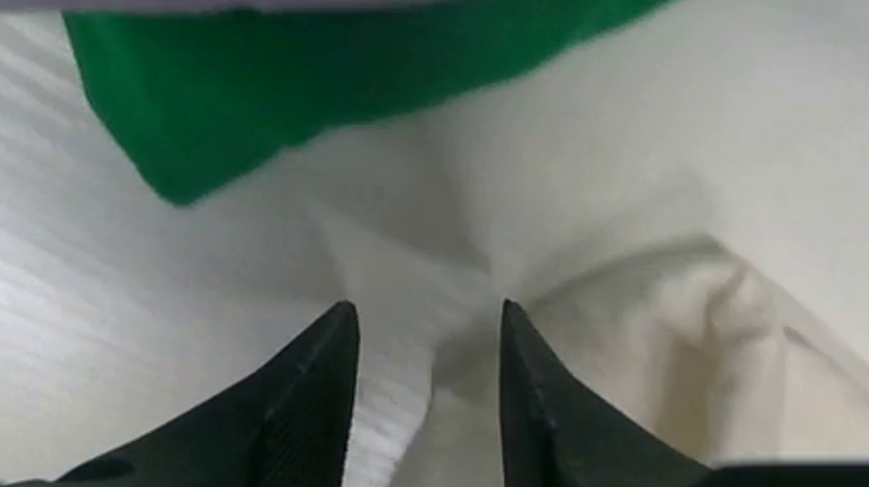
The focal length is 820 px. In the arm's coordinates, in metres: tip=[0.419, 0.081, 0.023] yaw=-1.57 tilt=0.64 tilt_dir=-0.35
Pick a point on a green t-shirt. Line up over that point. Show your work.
Green t-shirt: at (313, 73)
Going straight down, the gripper lands at: (410, 294)
Error right in the image ≈ -0.019 m
Error up in the image ≈ 0.046 m
Image right, in the arm's axes = (cos(yaw), sin(yaw)) = (cos(-1.57), sin(-1.57)) = (0.001, -1.000)
Image up, in the arm's axes = (-sin(yaw), cos(yaw)) = (1.000, 0.001)
Move = error right × image right + error up × image up = -0.019 × (0.001, -1.000) + 0.046 × (1.000, 0.001) = (0.046, 0.019) m
Target = tip + move = (0.419, 0.081) + (0.046, 0.019) = (0.465, 0.100) m
Length of the move = √(0.046² + 0.019²) = 0.050 m
Lined up before moving (within 0.02 m)? 0.050 ≥ 0.02, so no
